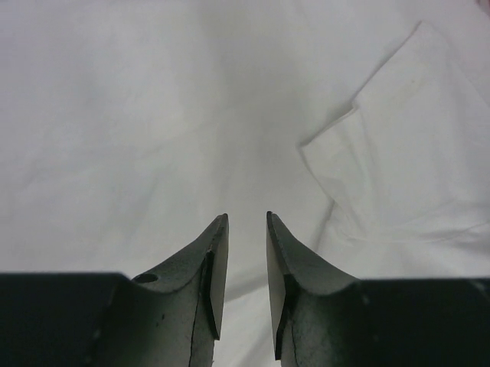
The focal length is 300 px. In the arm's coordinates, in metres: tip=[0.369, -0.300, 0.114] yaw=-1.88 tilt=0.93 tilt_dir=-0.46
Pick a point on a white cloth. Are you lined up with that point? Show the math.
White cloth: pixel (402, 167)
Where the gripper would land if lowered straight down: (223, 211)
Gap right in the image ≈ 0.166 m
Gap up in the image ≈ 0.037 m
Image right, in the arm's axes = (cos(yaw), sin(yaw)) = (cos(-1.88), sin(-1.88)) = (-0.304, -0.953)
Image up, in the arm's axes = (-sin(yaw), cos(yaw)) = (0.953, -0.304)
Move = gap right · image right + gap up · image up = 0.166 · (-0.304, -0.953) + 0.037 · (0.953, -0.304) = (-0.015, -0.169) m
New position = tip + move = (0.369, -0.300) + (-0.015, -0.169) = (0.354, -0.469) m
Length of the move = √((-0.015)² + (-0.169)²) = 0.170 m
Lined up (within 0.02 m)? 0.170 ≥ 0.02, so no
